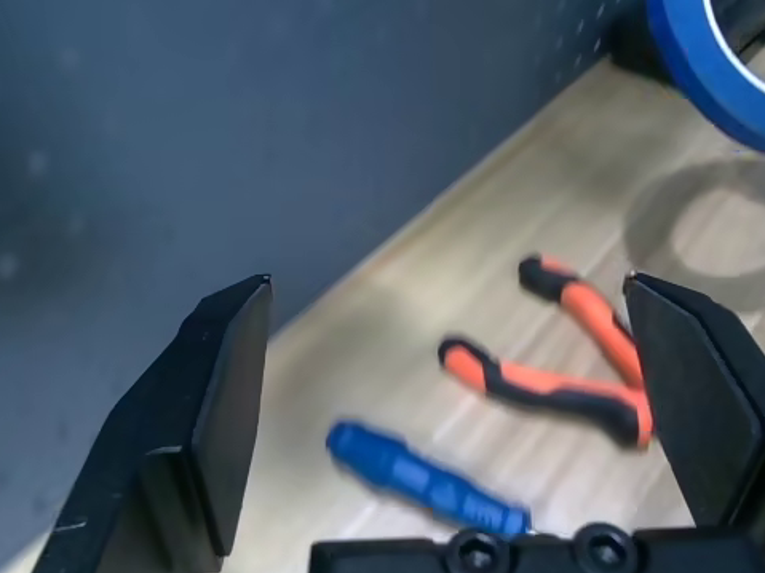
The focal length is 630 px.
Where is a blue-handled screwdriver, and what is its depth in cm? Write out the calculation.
Position in the image: (377, 457)
Edges: (420, 504), (440, 464)
Span in the image = √((440 - 420)² + (504 - 464)²) = 45 px
Actual span ≈ 1.6 cm
Depth = focal length × actual span / span in the image = 630 × 1.6 / 45 = 22.4 cm
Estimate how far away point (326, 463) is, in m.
0.267
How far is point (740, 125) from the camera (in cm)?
22.9
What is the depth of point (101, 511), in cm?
7.1
